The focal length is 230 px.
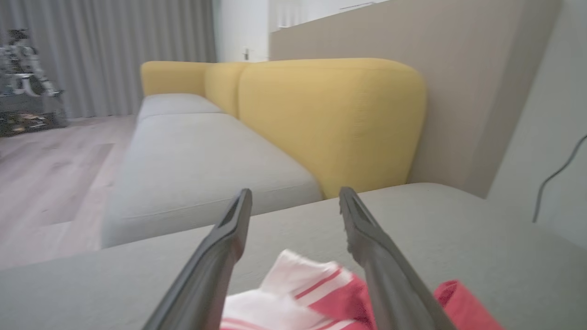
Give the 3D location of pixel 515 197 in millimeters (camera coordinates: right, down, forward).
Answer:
(737, 105, 718)

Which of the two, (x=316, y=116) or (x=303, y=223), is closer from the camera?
(x=303, y=223)

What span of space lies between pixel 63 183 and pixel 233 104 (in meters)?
1.100

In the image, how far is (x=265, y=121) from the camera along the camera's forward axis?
1.123m

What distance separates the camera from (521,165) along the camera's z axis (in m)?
0.690

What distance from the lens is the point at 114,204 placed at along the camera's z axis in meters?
0.500

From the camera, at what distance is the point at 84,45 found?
260.6 centimetres

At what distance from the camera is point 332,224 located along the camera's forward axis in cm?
40.2

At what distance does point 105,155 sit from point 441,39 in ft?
6.880

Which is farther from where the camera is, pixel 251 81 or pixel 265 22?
pixel 265 22

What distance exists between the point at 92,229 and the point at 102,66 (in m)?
2.813

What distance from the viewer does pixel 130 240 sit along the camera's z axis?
46.2 cm

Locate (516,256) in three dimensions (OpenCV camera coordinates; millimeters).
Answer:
(364, 150, 346)

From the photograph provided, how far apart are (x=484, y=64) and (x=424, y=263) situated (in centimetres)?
58.8

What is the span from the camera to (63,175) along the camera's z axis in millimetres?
1322

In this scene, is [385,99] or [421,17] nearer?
[385,99]

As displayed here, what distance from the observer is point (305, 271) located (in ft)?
0.652

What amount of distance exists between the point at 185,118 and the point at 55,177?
0.903 m

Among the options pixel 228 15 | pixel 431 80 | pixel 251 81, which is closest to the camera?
pixel 431 80

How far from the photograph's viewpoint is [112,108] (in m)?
2.934

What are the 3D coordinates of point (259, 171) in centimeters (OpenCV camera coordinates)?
(-9.9, 2.0, 65.7)

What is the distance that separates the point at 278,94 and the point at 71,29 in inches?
125.19

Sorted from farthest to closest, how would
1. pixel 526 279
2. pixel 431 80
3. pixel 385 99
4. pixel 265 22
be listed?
1. pixel 265 22
2. pixel 431 80
3. pixel 385 99
4. pixel 526 279
